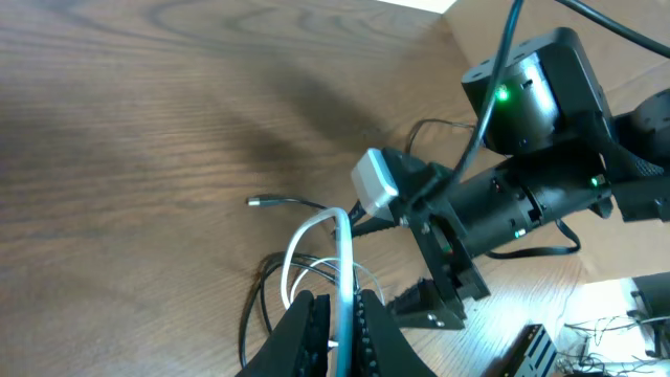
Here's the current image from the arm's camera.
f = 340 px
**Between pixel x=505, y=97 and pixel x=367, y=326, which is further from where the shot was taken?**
Pixel x=505, y=97.

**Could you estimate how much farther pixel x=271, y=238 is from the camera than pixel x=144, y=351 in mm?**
Around 107mm.

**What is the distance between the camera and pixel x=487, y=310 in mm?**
Around 565mm.

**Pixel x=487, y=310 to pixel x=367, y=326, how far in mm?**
Around 576mm.

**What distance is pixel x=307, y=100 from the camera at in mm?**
Around 511mm.

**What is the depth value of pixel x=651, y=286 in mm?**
Around 3319mm.

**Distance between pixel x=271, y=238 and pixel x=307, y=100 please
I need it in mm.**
Around 227mm.

